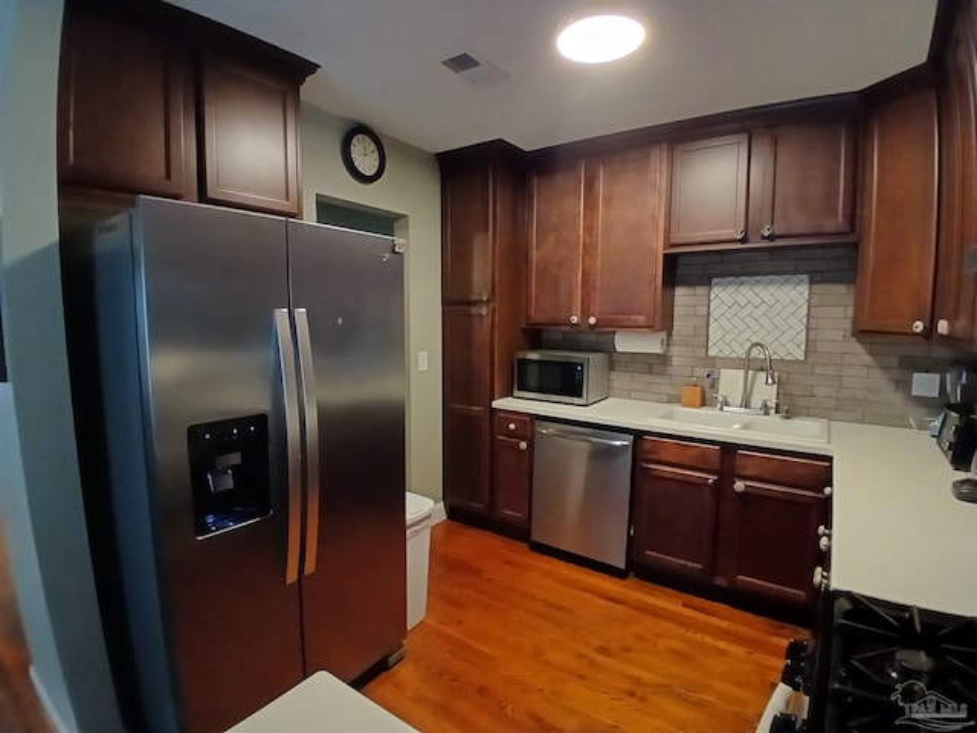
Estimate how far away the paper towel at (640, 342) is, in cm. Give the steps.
Edge pixels: (613, 341), (667, 343)
True span ≈ 33.3 cm
Span in pixels = √((667 − 613)² + (343 − 341)²) = 54 px
Focal length ≈ 510 px
Depth = focal length × true span ÷ span in pixels = 510 × 33.3 ÷ 54 = 314.5 cm
